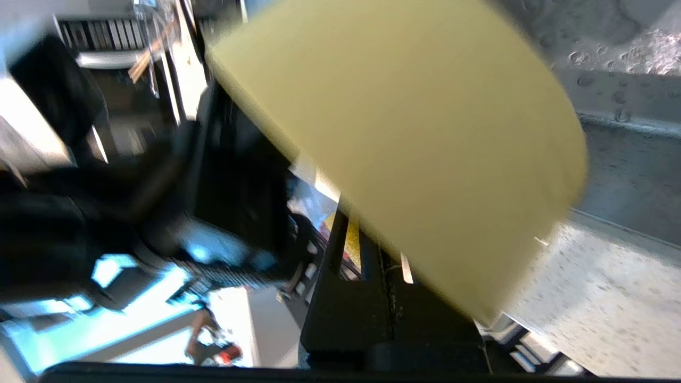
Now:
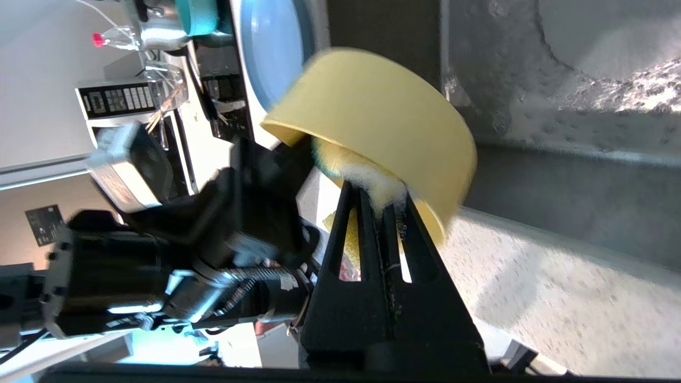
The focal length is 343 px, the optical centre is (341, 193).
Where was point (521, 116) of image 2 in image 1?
[564, 80]
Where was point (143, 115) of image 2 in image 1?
[131, 55]
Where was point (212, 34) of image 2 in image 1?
out of view
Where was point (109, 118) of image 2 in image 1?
[92, 55]
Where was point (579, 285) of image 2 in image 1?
[650, 293]
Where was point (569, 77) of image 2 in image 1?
[639, 35]
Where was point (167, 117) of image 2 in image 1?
[158, 59]
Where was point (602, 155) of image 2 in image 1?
[661, 132]
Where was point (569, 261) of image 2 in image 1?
[641, 262]
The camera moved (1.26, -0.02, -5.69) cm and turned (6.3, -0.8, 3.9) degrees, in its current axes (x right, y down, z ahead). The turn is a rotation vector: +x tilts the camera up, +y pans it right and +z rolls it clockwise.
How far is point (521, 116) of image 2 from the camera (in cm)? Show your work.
Match in image 1: (564, 80)
Lens distortion: small
Corrected for the turn = (564, 80) rotated by (-6.3, 0.8, -3.9) degrees = (557, 105)
Shift in x = 557 - 521 = 36 px
Pixels from centre = 557 - 341 = 216 px
Depth = (focal length * move right - pixels from centre * move ahead) / shift = (343 * 1.26 - 216 * (-5.69)) / 36 = (432.18 - (-1229.04)) / 36 = 1661.22 / 36 = 46.1 cm
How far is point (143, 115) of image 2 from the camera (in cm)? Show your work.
Match in image 1: (131, 55)
Lens distortion: small
Corrected for the turn = (131, 55) rotated by (-6.3, 0.8, -3.9) degrees = (137, 112)
Shift in x = 137 - 143 = -6 px, too small to triangulate
Estimated depth: about 118.2 cm
